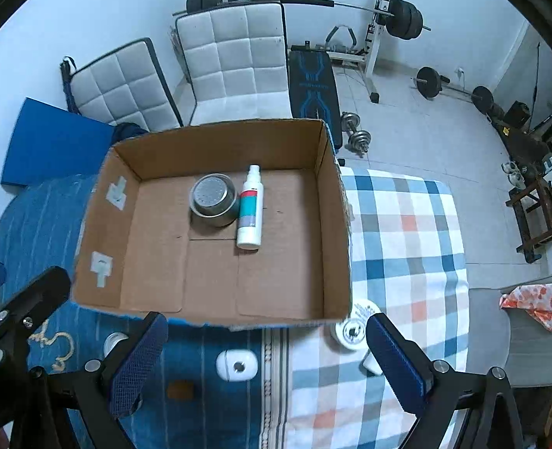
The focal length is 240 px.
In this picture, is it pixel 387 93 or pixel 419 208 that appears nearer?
pixel 419 208

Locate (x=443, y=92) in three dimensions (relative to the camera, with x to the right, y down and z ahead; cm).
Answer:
(160.4, -129.9, 161.3)

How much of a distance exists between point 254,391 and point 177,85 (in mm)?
1909

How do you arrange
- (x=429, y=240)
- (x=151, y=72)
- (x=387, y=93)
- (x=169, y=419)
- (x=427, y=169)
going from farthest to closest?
(x=387, y=93), (x=427, y=169), (x=151, y=72), (x=429, y=240), (x=169, y=419)

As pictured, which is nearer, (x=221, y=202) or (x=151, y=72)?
(x=221, y=202)

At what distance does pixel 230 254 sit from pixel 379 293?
223 mm

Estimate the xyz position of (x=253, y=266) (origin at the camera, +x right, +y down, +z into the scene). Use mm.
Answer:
(-31, 58, 331)

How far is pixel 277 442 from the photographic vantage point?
0.23 m

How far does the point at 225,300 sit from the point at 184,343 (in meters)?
0.09

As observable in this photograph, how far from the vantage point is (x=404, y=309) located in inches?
11.83

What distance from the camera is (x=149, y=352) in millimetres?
78

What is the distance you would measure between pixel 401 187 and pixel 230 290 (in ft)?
1.08

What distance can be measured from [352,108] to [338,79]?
0.35 meters

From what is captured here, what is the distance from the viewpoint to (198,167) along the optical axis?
1.236 ft

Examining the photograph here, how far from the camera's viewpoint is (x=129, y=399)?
0.180 feet

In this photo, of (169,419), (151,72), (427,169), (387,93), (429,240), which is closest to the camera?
(169,419)

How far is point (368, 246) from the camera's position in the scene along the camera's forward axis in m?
0.34

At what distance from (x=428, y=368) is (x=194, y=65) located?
3.382 feet

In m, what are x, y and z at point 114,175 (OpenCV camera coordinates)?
(-0.258, -0.085, 0.319)

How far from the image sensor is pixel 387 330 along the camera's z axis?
8.3cm

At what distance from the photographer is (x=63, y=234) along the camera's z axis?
1.161 feet

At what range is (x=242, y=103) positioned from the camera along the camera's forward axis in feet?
2.91

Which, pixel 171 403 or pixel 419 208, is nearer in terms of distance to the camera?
pixel 171 403
